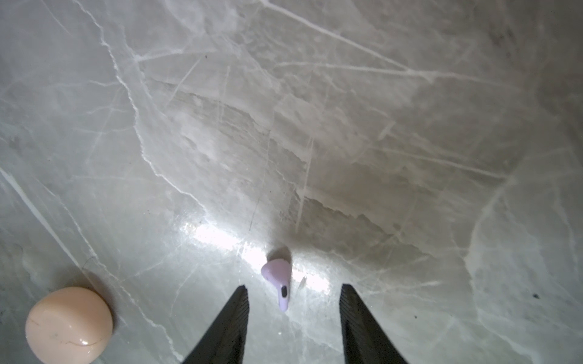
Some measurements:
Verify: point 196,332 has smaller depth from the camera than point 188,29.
no

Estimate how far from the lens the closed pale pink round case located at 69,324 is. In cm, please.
about 12.4 cm

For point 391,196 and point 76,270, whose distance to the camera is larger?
point 76,270

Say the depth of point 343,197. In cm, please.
about 11.4 cm

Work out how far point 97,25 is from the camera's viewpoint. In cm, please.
about 11.3 cm

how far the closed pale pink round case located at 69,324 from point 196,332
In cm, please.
about 7.3 cm

